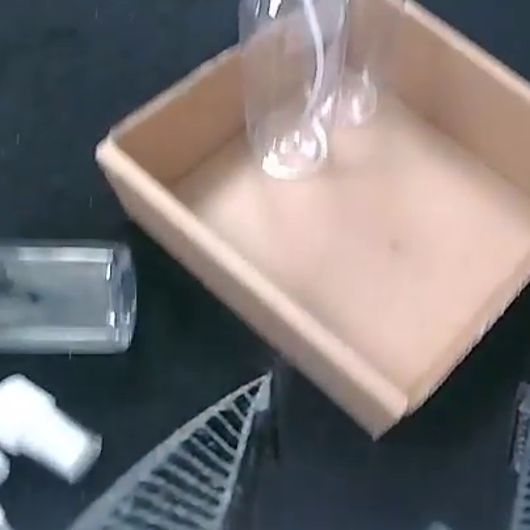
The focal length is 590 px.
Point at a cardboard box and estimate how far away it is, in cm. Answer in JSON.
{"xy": [243, 295], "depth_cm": 22.8}
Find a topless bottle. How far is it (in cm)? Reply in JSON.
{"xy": [25, 295], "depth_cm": 22.8}
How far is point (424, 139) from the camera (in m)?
0.300
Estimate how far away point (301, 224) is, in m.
0.277
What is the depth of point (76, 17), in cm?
31.6
